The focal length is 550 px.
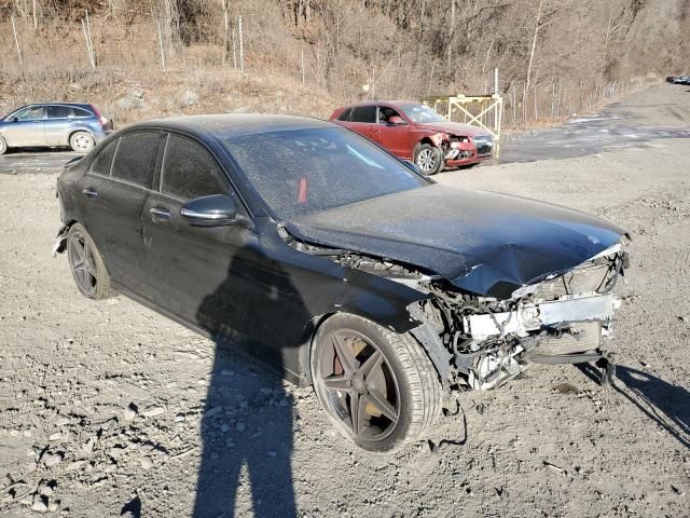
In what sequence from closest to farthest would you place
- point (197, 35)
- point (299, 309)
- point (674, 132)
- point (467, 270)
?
1. point (467, 270)
2. point (299, 309)
3. point (674, 132)
4. point (197, 35)

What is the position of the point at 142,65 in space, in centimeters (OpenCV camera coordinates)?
(-1017, -974, 2750)

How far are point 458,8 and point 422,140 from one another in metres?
30.3

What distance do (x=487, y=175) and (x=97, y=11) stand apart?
97.8ft

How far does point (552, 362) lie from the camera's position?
295cm

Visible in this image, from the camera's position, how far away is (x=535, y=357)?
9.54 ft

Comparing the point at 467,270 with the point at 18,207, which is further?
the point at 18,207

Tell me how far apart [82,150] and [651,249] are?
1647cm

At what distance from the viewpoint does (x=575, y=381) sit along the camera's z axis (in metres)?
3.39

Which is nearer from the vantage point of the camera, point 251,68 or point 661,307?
point 661,307

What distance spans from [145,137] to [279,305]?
191 centimetres

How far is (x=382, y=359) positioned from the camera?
268 cm

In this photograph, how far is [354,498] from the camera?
2.53 meters

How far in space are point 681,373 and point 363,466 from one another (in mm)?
2132

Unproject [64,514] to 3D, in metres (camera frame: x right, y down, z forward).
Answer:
(-1.26, 1.14, 2.45)

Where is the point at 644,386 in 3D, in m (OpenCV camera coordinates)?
(1.80, 0.77, 3.29)

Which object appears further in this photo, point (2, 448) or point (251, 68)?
point (251, 68)

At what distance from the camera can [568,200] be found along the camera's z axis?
854 cm

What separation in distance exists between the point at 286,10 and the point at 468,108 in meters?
16.4

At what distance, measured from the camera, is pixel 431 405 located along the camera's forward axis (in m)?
2.59

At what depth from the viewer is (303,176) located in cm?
350

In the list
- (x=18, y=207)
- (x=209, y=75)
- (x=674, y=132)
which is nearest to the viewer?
(x=18, y=207)

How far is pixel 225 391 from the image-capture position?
11.1 ft
